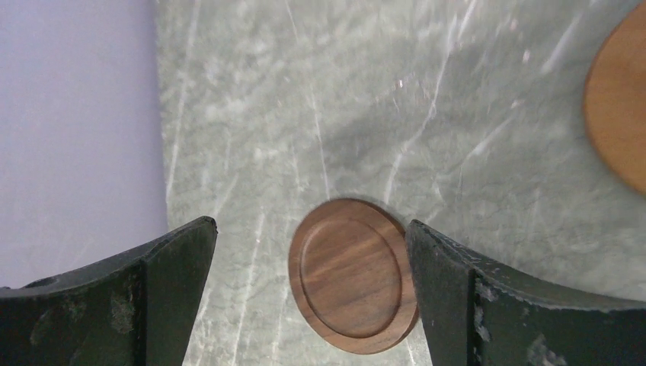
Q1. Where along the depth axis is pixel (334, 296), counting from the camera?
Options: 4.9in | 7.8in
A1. 7.8in

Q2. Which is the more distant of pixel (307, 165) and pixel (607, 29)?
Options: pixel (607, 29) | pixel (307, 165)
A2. pixel (307, 165)

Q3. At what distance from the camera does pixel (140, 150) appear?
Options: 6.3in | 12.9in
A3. 12.9in

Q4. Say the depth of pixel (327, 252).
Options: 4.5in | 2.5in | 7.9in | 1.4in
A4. 7.9in

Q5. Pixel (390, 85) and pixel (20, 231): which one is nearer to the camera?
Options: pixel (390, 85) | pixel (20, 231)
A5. pixel (390, 85)

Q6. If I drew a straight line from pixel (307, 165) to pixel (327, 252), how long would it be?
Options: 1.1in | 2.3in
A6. 2.3in

